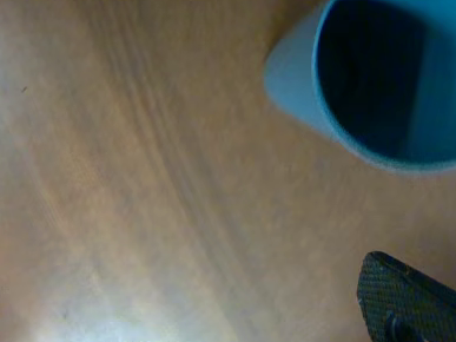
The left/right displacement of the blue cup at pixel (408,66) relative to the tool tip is 146mm right.
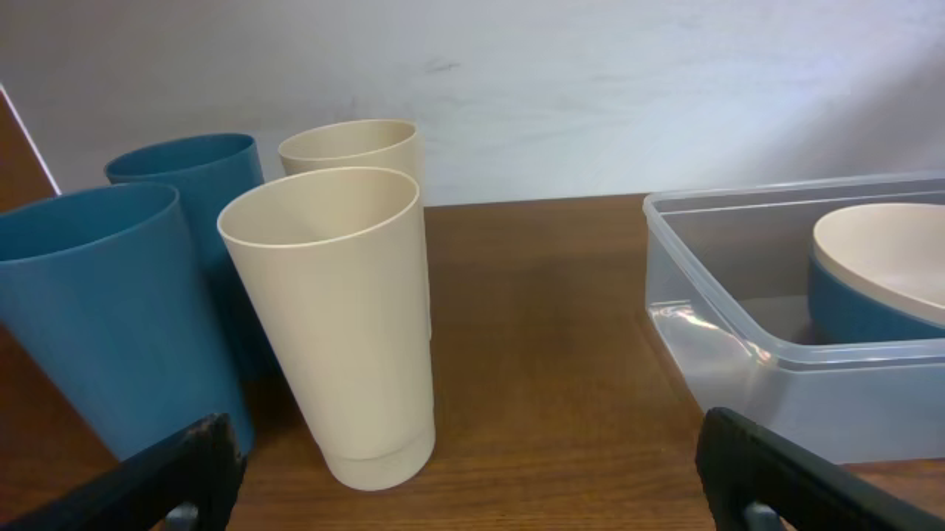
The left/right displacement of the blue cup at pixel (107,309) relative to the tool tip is 162mm left.
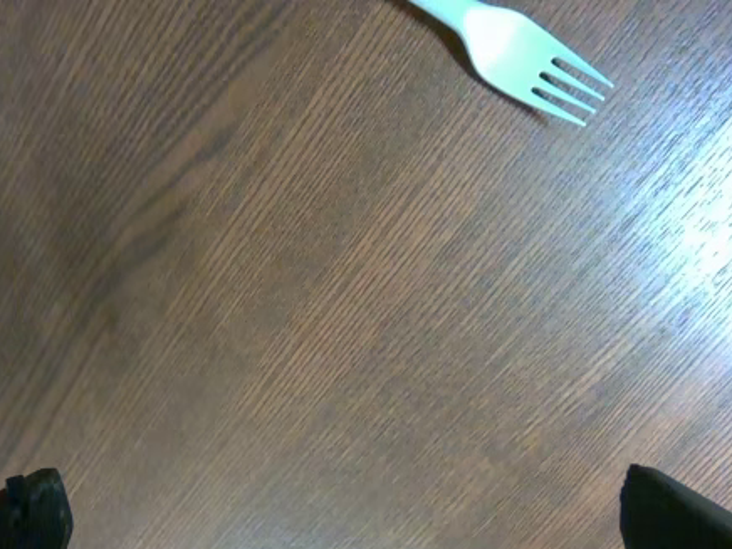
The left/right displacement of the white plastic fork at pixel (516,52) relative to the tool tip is 69mm right.
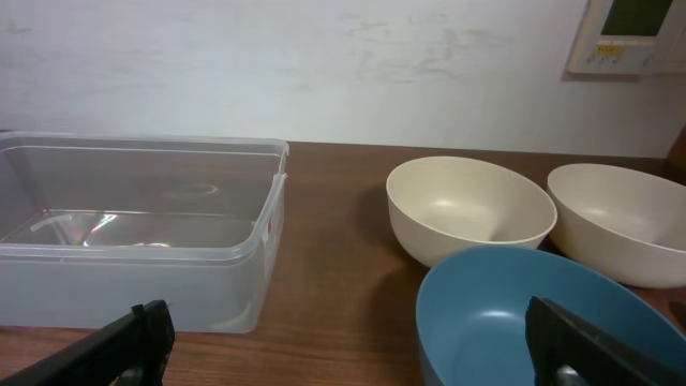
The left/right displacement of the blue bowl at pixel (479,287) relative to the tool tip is 115mm right.
